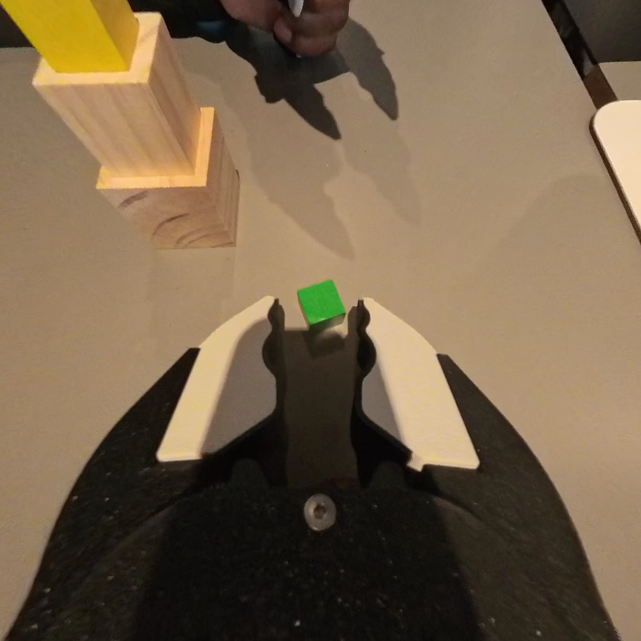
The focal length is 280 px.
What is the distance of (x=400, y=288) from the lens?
167 millimetres

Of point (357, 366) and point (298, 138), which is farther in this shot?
point (298, 138)

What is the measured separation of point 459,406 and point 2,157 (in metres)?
0.319

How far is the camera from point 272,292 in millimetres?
166

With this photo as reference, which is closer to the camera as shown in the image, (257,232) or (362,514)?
(362,514)

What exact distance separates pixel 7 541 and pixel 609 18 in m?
0.558

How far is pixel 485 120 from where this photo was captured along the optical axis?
0.684 ft

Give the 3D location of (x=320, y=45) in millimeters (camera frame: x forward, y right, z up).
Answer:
(206, 0, 207)

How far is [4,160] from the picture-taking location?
0.193 metres

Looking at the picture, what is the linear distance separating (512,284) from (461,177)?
83 mm

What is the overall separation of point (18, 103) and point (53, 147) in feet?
0.196

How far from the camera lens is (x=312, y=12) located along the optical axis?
18.2 cm

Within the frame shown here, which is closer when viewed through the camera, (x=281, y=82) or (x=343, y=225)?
(x=343, y=225)

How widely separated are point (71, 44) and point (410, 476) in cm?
15.9

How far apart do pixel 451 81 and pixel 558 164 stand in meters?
0.106

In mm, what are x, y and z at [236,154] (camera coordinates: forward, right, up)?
(197, -60, 119)

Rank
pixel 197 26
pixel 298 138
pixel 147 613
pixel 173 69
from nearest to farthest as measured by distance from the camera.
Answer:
pixel 147 613, pixel 173 69, pixel 298 138, pixel 197 26

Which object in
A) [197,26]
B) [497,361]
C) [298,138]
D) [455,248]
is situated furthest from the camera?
[197,26]

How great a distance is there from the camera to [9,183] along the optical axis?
18.7 centimetres

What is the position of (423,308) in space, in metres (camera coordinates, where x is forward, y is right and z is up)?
(0.164, 0.061, 0.007)

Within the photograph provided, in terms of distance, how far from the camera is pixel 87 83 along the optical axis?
9.2 centimetres

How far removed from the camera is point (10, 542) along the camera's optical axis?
127 millimetres

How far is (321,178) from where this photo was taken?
0.191 metres
